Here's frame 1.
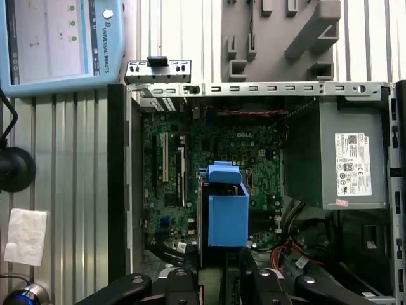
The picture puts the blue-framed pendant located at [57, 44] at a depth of 0.44 metres.
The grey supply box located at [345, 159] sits 0.31 metres from the camera.
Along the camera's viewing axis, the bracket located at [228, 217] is 0.13 metres out.
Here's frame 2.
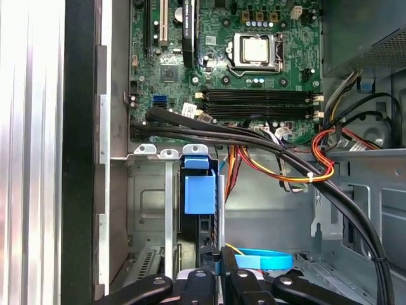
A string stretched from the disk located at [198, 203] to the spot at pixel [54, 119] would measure 0.25 metres.
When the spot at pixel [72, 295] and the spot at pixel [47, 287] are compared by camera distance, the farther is the spot at pixel [47, 287].
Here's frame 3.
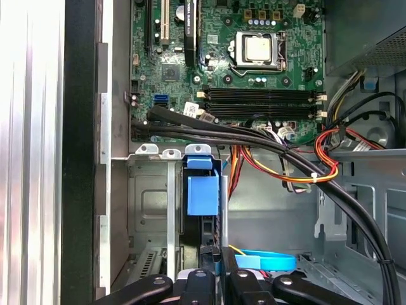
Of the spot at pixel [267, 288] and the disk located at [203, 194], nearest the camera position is the spot at pixel [267, 288].
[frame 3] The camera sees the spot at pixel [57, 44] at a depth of 0.32 metres.
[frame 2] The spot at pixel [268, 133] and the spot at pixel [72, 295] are 0.23 metres apart.
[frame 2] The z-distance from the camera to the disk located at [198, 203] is 0.17 metres.
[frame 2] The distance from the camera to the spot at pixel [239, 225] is 0.33 metres.
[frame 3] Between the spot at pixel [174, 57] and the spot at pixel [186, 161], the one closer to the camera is the spot at pixel [186, 161].
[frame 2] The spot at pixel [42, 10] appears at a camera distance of 0.32 metres.
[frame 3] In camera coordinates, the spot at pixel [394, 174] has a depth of 0.21 metres.
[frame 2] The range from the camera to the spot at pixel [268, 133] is 0.29 metres.
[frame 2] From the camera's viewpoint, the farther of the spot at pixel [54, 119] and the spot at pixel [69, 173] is the spot at pixel [54, 119].
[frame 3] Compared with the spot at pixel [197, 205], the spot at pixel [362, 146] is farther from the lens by 0.11 metres.
